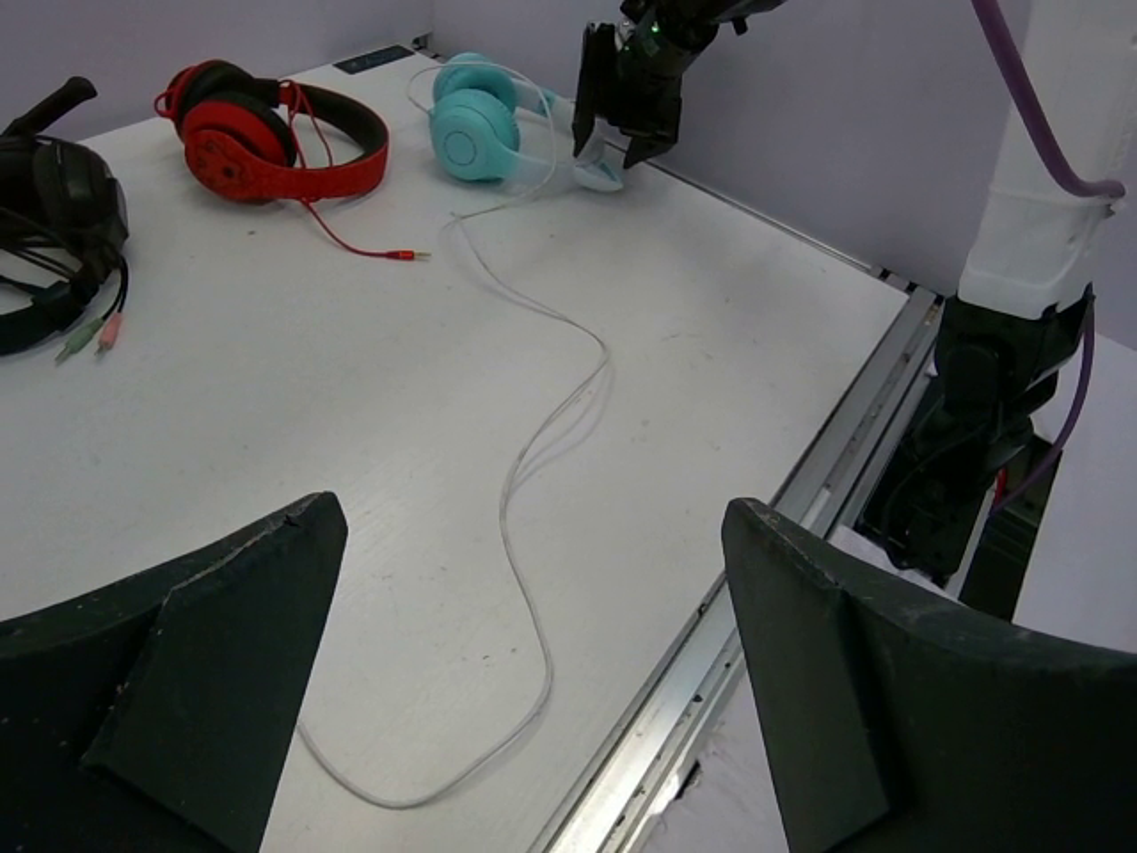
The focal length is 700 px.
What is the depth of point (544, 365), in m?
0.547
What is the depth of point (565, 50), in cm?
82.9
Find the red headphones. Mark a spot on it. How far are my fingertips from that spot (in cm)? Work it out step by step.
Where the fingertips would meet: pixel (529, 511), depth ≈ 14.9 cm
Red headphones: pixel (242, 150), depth ≈ 56.9 cm
Ahead = object depth - fingertip depth = 56.9 - 14.9 = 42.0 cm
Right of the fingertips ≈ -25.2 cm
Down from the fingertips ≈ -25.0 cm
Straight-line distance = √(ahead² + right² + down²) = √(42.0² + (-25.2)² + (-25.0)²) = 55.0 cm
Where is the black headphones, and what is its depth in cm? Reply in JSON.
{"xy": [61, 194], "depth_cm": 49.8}
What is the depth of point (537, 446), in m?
0.493
